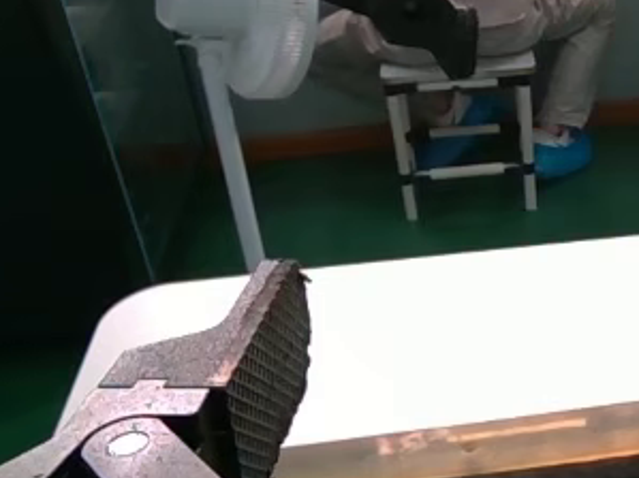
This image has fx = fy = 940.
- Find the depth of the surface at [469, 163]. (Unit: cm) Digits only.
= 248.5
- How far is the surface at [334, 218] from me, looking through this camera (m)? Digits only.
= 2.547
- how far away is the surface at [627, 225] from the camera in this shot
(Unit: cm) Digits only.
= 229.5
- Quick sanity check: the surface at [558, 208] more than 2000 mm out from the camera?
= yes
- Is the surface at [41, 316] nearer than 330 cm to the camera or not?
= yes
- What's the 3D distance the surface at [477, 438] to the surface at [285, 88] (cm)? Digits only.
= 121.0
